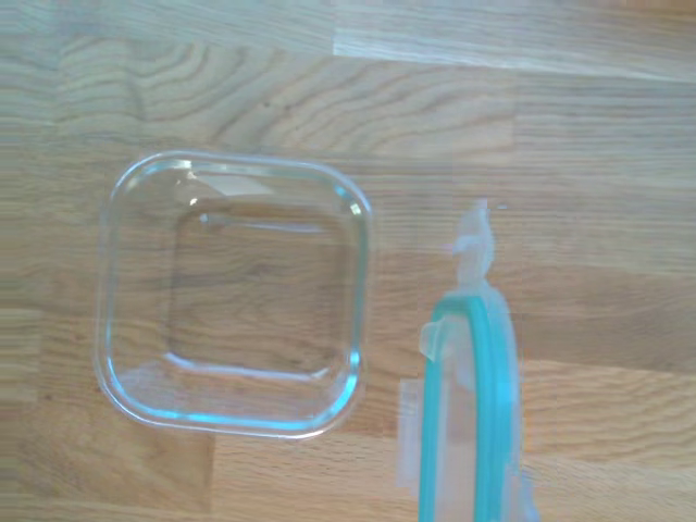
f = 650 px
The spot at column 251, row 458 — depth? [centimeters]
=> Around 36.0 cm.
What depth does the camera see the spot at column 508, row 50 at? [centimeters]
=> Around 35.2 cm.
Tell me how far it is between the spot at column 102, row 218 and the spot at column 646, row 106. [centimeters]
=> Around 30.1 cm.
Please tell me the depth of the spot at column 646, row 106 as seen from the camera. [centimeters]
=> Around 35.0 cm.
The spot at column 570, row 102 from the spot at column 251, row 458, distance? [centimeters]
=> Around 25.9 cm.
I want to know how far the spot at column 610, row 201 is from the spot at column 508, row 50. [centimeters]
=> Around 9.8 cm.
